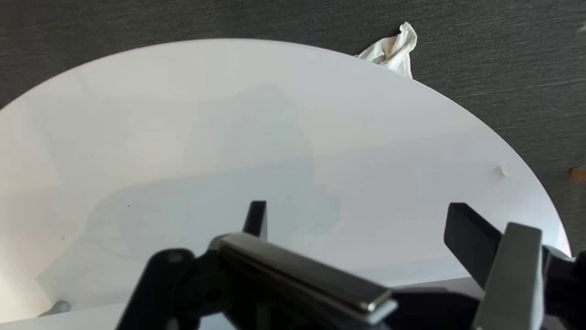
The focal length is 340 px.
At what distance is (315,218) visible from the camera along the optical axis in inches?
17.08

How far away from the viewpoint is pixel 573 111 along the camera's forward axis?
3.785ft

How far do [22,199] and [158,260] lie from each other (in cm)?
44.8

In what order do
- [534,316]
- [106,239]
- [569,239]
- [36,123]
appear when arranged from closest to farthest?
[534,316] < [36,123] < [106,239] < [569,239]

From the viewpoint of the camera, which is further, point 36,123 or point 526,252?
point 36,123

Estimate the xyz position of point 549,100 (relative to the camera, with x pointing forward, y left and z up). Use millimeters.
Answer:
(1139, -861, 225)

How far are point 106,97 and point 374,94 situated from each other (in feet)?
0.970

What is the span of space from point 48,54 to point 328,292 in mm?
1390

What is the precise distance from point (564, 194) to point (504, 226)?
115.5 cm

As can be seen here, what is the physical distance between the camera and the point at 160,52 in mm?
349

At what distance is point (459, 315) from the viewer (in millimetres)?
88

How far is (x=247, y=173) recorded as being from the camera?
1.338 feet

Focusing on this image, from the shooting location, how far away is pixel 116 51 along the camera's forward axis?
110.9 centimetres

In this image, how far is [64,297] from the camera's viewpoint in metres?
0.505

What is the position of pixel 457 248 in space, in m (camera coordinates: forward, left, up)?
(0.151, -0.073, -0.036)

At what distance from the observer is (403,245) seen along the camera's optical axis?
0.448 metres

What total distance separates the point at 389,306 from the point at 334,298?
1.2 centimetres

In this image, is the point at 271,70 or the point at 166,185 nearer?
the point at 271,70

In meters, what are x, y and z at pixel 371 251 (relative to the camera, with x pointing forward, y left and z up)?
(0.454, -0.104, -0.115)

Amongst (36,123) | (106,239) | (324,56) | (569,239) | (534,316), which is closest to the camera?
(534,316)

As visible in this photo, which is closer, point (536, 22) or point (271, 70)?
point (271, 70)

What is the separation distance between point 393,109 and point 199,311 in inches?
12.37

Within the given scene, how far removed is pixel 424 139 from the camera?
0.384 metres
